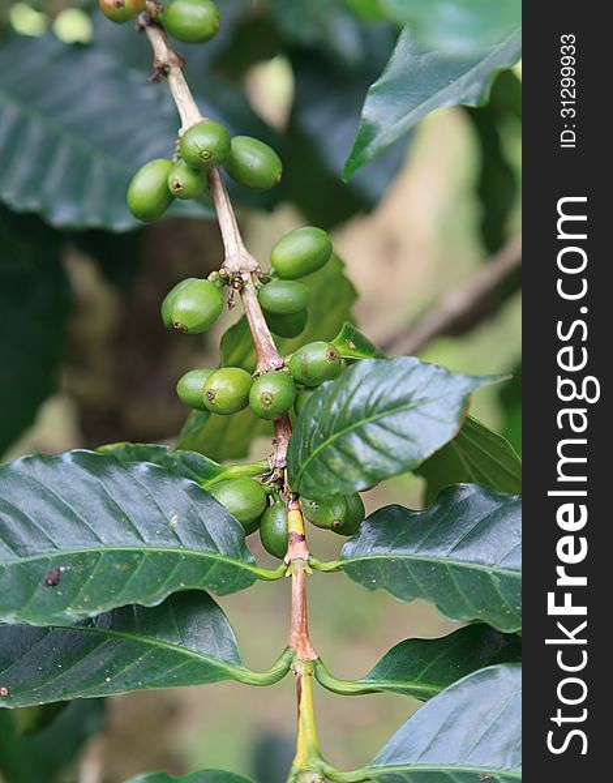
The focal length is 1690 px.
Prompt: Looking at the green leaf at column 376, row 423, how wide is it? Roughly is fine.
Response: 1 inch.

Prompt: Depth-wise, which is further back, the leaf midrib at column 363, row 424 or the cluster of green berries at column 197, row 167?
Response: The cluster of green berries.

Prompt: i need the depth for the green leaf at column 376, row 423
Roughly is fine.
Response: 14 inches.

Prompt: Camera-to-plant twig at column 266, row 359 range? Roughly is fine.
Response: 16 inches.

